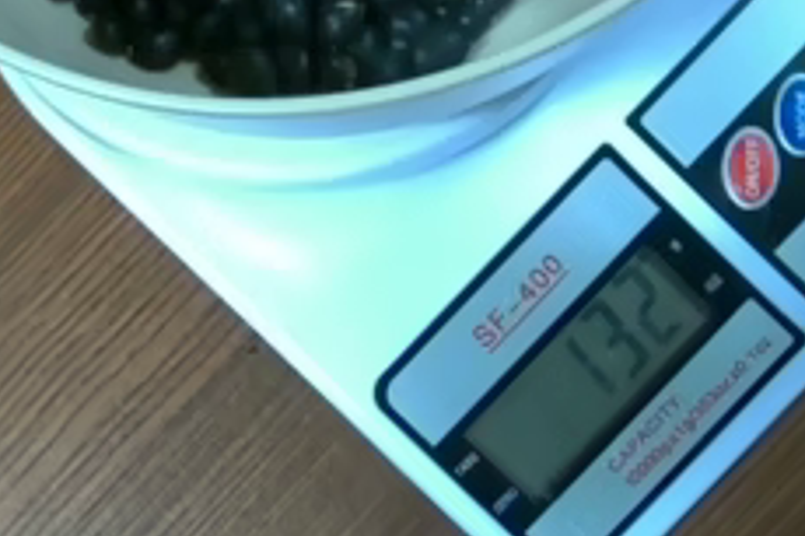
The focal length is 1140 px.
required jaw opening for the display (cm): 2.1
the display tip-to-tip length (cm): 5.1
